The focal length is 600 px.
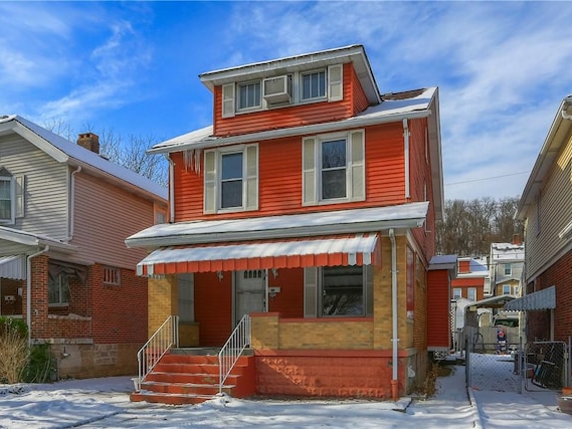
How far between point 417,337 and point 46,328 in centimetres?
1002

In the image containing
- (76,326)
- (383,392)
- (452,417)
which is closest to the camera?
(452,417)

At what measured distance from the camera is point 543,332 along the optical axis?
64.6 feet

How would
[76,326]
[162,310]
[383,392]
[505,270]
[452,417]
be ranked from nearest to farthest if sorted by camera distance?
[452,417], [383,392], [162,310], [76,326], [505,270]

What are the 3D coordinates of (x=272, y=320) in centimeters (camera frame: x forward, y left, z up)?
(1339, 29, -237)

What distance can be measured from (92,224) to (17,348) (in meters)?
4.70

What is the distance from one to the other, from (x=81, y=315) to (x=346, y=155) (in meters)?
9.57

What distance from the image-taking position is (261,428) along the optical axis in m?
9.42

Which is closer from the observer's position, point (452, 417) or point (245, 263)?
point (452, 417)

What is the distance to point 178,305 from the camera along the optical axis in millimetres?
15318

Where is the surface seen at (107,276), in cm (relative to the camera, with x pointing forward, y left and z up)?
(1939, 576, -201)

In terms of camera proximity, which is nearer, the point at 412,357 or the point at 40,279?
the point at 412,357

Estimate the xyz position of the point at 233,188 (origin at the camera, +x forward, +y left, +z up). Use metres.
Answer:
(15.80, 1.37, 0.69)

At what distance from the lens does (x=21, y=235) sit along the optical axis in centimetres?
1642

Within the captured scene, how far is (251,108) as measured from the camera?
16.2 m

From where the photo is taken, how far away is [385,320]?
12.5 m

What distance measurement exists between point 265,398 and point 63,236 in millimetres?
8458

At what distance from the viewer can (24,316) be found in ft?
53.8

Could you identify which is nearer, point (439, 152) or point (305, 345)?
point (305, 345)

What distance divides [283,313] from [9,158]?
1025cm

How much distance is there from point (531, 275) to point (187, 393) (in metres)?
15.6

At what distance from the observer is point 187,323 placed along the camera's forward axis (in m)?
15.8

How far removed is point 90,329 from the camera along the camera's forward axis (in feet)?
59.8
